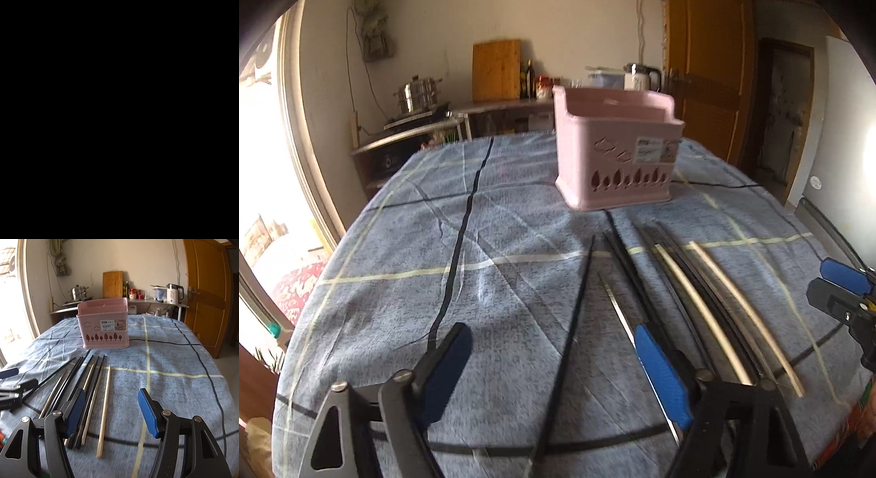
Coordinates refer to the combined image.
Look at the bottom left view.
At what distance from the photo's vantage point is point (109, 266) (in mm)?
1275

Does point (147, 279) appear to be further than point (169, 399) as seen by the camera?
Yes

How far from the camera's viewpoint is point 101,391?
20.9cm

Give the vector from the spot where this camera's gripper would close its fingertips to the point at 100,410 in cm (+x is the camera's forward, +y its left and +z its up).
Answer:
(4.8, 2.2, -4.7)

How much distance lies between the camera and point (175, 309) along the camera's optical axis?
54.55 inches

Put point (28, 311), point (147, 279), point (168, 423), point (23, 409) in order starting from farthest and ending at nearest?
point (147, 279) > point (28, 311) > point (23, 409) > point (168, 423)

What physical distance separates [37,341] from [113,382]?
0.447m

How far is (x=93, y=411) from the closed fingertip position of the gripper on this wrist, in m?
0.076

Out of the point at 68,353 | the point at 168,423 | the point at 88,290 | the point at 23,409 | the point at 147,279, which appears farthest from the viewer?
the point at 88,290

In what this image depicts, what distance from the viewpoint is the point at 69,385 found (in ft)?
0.735

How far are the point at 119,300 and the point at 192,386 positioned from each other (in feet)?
1.067

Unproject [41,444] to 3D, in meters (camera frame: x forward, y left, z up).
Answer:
(0.109, 0.122, -0.139)

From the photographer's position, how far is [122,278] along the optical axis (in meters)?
1.314

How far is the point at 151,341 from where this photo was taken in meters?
0.366

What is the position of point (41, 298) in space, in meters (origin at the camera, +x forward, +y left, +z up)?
(1.115, 1.044, 0.841)

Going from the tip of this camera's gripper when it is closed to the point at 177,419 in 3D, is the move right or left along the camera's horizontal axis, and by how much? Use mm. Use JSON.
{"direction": "right", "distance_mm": 52}

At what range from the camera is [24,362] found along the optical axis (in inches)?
12.01

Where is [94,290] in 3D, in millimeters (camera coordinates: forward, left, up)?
(1532, 378, 1071)

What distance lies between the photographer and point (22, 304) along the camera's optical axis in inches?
37.03

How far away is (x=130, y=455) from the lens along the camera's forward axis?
111 millimetres

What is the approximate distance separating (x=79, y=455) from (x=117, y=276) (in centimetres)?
178.3

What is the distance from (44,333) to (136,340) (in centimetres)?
48.8

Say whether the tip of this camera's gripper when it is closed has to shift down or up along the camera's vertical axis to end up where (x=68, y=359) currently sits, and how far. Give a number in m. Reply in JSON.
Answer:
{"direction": "up", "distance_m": 0.038}

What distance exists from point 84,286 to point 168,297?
4.204ft

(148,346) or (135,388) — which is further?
(148,346)

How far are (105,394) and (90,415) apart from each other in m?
0.051

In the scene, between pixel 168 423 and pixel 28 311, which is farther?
pixel 28 311
